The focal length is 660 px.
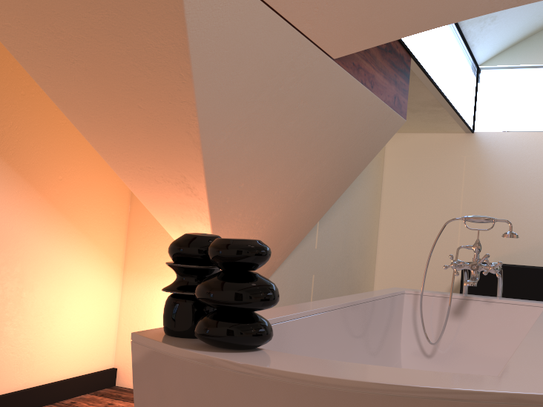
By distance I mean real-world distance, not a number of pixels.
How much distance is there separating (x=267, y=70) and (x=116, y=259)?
1702 millimetres

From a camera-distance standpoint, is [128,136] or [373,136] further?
[373,136]

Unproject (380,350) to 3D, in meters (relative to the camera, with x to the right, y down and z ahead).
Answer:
(0.45, 0.60, 2.66)

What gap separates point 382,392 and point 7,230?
2288mm

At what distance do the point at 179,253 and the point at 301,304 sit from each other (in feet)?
2.84

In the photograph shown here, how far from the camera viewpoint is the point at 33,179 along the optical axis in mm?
2982

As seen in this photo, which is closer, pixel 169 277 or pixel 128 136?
pixel 128 136

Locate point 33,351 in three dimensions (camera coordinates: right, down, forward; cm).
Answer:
(-109, 68, 305)

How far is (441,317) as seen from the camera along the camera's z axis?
2.94m

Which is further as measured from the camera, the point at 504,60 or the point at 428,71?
the point at 504,60

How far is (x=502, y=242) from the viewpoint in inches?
221

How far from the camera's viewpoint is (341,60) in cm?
262

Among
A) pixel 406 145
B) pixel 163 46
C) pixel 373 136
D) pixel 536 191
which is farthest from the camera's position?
pixel 406 145

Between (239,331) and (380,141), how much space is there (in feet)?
8.31

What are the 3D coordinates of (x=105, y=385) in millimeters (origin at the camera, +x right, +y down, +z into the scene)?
(-871, 961, 3494)

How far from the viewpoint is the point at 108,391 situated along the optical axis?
11.3ft

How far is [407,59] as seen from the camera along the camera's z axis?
357 cm

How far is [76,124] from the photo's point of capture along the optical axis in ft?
7.88

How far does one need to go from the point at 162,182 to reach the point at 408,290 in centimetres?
125

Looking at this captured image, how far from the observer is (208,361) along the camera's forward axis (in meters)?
1.12

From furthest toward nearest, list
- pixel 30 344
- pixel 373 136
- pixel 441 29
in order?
pixel 441 29
pixel 373 136
pixel 30 344

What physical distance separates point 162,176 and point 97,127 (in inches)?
12.1

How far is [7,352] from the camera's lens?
115 inches
